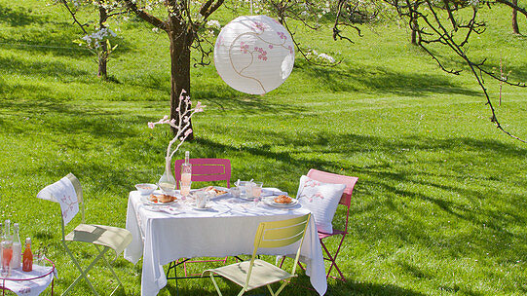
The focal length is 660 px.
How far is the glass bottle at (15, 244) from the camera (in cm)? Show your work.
Opposite edges: (16, 222), (15, 270)
Actual span ≈ 36.8 cm
Span in pixels = √((16 - 15)² + (270 - 222)²) = 48 px
Distance = focal length · actual span / span in pixels = 660 · 36.8 / 48 = 506.0 cm
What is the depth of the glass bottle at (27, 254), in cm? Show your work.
Opposite edges: (27, 237), (27, 272)
Actual span ≈ 26.6 cm
Span in pixels = 272 - 237 = 35 px
Distance = focal length · actual span / span in pixels = 660 · 26.6 / 35 = 501.6 cm
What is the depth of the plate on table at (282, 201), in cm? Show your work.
Opposite edges: (267, 205), (295, 198)
Actual span ≈ 28.6 cm
Span in pixels = √((295 - 267)² + (205 - 198)²) = 29 px
Distance = focal length · actual span / span in pixels = 660 · 28.6 / 29 = 650.9 cm
